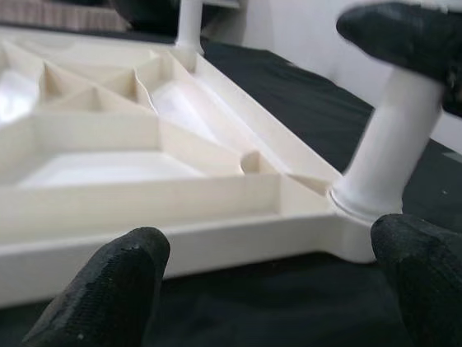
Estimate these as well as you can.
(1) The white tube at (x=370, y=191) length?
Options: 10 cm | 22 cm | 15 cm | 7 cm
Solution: 10 cm
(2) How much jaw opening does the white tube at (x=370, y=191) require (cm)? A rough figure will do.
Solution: 4 cm.
